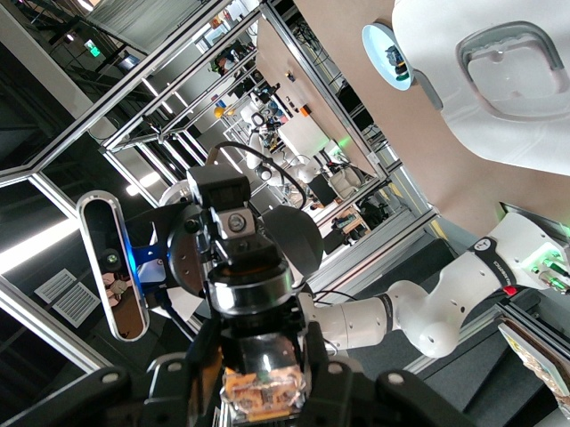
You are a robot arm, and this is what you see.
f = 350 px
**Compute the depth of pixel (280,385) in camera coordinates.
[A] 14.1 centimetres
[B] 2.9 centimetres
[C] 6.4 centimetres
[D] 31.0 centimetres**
A

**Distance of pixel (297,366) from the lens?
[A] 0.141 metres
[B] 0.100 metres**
A

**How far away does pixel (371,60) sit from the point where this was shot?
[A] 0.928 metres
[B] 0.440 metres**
A

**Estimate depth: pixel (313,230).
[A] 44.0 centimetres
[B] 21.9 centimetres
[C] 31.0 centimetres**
A

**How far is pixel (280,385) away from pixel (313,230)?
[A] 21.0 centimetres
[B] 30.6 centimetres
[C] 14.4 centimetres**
B

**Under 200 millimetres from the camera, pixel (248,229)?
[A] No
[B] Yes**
B

